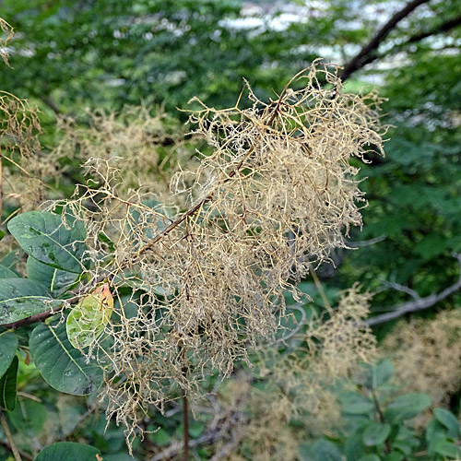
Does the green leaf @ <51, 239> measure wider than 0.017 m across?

yes

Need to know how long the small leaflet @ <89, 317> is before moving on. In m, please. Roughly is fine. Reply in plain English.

My estimate is 0.04 m.

